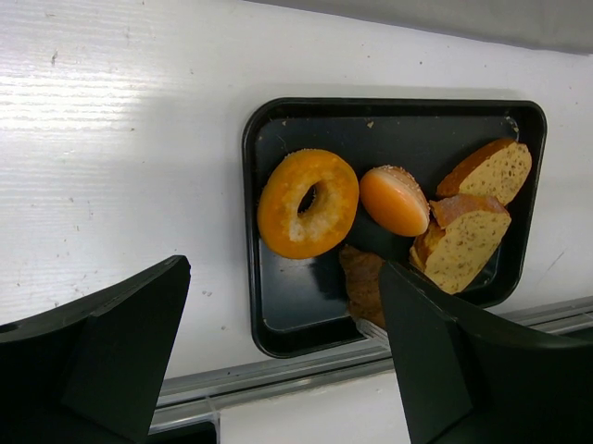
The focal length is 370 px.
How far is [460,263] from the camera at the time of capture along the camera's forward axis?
388mm

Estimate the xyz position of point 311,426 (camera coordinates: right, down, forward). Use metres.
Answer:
(0.017, 0.230, 0.411)

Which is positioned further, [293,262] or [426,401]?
[293,262]

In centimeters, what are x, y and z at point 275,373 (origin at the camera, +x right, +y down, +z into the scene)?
(-2.2, 15.9, 38.9)

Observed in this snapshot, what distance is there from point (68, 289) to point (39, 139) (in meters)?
0.116

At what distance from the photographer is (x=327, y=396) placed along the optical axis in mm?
406

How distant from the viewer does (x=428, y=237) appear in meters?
0.371

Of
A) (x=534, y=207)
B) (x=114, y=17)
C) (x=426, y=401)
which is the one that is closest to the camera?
(x=426, y=401)

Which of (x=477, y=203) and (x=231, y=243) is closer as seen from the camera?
(x=231, y=243)

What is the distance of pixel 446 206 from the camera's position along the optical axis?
1.183 feet

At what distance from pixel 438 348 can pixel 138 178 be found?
10.13 inches

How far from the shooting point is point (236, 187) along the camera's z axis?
312 millimetres

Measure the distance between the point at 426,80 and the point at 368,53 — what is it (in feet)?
0.230

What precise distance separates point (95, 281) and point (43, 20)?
18.7 cm

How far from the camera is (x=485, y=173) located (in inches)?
14.96

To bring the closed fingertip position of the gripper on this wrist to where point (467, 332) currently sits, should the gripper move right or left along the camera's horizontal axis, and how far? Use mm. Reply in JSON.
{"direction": "right", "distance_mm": 42}

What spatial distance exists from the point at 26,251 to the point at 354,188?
0.260m

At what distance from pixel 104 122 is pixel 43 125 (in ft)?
0.127

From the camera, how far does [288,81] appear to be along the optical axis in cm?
30.3

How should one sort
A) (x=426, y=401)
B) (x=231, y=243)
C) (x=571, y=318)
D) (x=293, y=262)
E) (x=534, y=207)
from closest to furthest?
(x=426, y=401) < (x=231, y=243) < (x=293, y=262) < (x=534, y=207) < (x=571, y=318)

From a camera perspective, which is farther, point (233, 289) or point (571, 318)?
point (571, 318)

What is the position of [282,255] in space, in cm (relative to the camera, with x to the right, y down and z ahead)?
(-1.2, 2.6, 31.3)

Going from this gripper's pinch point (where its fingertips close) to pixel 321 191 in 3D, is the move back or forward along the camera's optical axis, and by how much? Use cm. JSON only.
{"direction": "forward", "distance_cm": 16.5}

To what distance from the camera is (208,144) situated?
0.294 m

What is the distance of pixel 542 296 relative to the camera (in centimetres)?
51.7

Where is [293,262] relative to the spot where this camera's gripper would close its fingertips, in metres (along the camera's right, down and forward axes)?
(0.003, 0.019, 0.200)

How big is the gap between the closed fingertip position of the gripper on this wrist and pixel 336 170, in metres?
0.170
